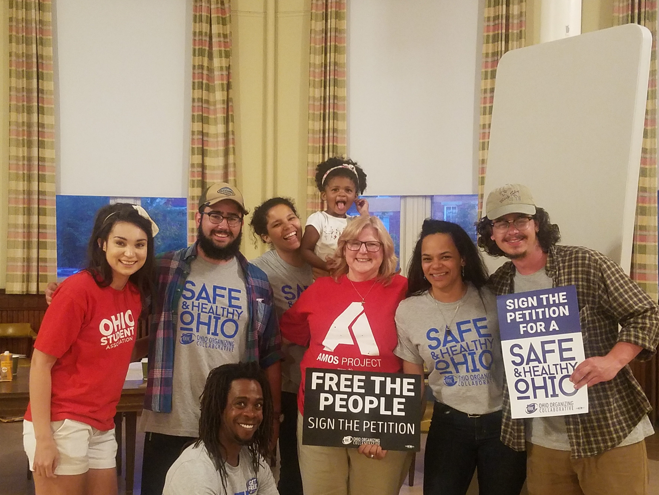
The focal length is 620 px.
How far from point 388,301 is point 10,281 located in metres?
5.07

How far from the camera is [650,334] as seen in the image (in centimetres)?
198

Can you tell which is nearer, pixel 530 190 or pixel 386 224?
pixel 530 190

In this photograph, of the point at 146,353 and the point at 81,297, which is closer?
the point at 81,297

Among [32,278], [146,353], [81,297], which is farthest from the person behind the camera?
[32,278]

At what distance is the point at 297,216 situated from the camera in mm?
3071

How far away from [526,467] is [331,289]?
3.17ft

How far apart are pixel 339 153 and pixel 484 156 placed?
1.45m

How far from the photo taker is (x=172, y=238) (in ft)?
22.0

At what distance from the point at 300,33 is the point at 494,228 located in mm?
5008

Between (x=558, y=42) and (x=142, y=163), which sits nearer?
(x=558, y=42)

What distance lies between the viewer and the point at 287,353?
287cm

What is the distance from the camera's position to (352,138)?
6.53m

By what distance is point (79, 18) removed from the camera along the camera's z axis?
6.44 metres

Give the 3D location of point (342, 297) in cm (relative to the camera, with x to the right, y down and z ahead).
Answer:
(5, 19, 241)

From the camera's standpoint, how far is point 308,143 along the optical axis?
21.1 ft

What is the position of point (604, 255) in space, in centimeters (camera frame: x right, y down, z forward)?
(105, 3, 239)

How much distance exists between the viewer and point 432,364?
2.27 metres

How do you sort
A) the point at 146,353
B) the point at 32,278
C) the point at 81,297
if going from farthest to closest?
the point at 32,278 → the point at 146,353 → the point at 81,297

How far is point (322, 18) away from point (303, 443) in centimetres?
511

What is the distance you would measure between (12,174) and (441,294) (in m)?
5.31

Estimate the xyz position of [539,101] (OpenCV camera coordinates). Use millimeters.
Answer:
(959, -664, 2846)

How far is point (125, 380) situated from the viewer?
12.4 feet
